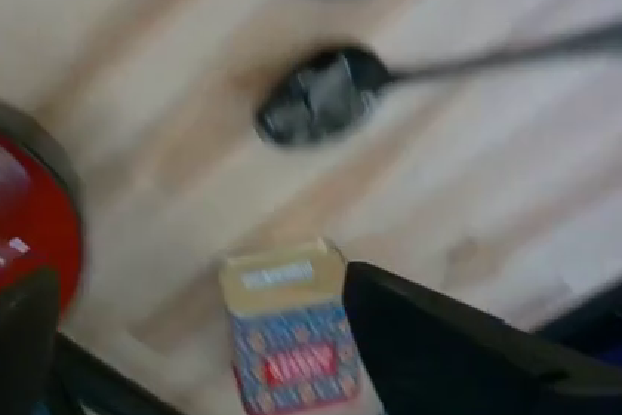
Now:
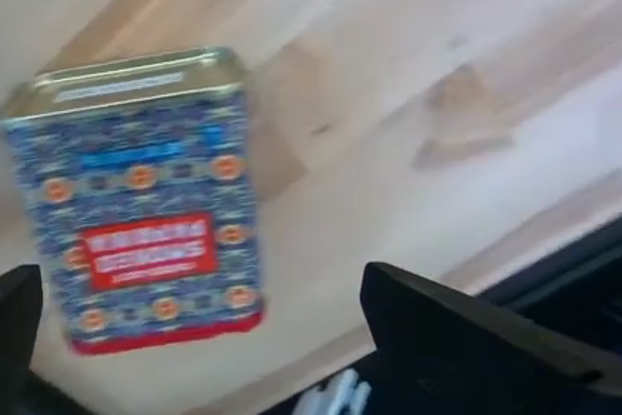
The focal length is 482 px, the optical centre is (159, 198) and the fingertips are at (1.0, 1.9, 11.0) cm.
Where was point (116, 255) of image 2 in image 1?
[282, 367]
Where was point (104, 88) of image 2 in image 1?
[271, 276]
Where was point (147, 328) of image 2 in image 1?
[295, 404]
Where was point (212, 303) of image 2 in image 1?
[332, 390]
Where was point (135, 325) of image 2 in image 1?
[291, 403]
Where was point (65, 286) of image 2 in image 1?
[254, 384]
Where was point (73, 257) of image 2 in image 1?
[260, 369]
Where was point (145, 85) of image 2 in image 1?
[296, 275]
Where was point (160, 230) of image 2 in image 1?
[307, 354]
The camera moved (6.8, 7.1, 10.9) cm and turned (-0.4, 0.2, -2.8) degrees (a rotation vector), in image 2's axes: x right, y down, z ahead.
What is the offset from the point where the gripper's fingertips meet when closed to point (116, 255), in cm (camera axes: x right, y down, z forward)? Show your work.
Match in image 1: (282, 367)
Lens distortion: small
Corrected for the turn = (282, 367) rotated by (0.4, -0.2, 2.8) degrees = (272, 369)
Shift in x = 272 − 116 = 156 px
Pixels from centre = 272 − 159 = 113 px
Depth = (focal length × move right − pixels from centre × move ahead) ÷ shift = (482 × 6.8 − 113 × 10.9) ÷ 156 = (3277.6 − 1231.7) ÷ 156 = 2045.9 ÷ 156 = 13.1 cm
Right of the camera = (x − centre x) × depth ÷ focal length = (116 − 159) × 13.1 ÷ 482 = -1.2 cm
Down from the camera = (y − centre y) × depth ÷ focal length = (255 − 198) × 13.1 ÷ 482 = 1.5 cm
From the fingertips = (right, down, depth) − fingertips = (-1.2, 1.5, 13.1) − (1.0, 1.9, 11.0) = (-2.2, -0.4, 2.1) cm
Between the fingers? no
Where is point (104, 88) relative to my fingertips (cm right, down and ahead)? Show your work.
Match in image 1: (271, 276)
Lens distortion: small
Corrected for the turn = (271, 276) rotated by (0.4, -0.2, 2.8) degrees = (265, 278)
Shift in y = 278 − 88 = 190 px
Pixels from centre = 278 − 198 = 80 px
Depth = (focal length × move down − pixels from centre × move ahead) ÷ shift = (482 × 7.1 − 80 × 10.9) ÷ 190 = (3422.2 − 872) ÷ 190 = 2550.2 ÷ 190 = 13.4 cm
Right of the camera = (x − centre x) × depth ÷ focal length = (104 − 159) × 13.4 ÷ 482 = -1.5 cm
Down from the camera = (y − centre y) × depth ÷ focal length = (88 − 198) × 13.4 ÷ 482 = -3.1 cm
From the fingertips = (right, down, depth) − fingertips = (-1.5, -3.1, 13.4) − (1.0, 1.9, 11.0) = (-2.5, -5.0, 2.4) cm
Between the fingers? no
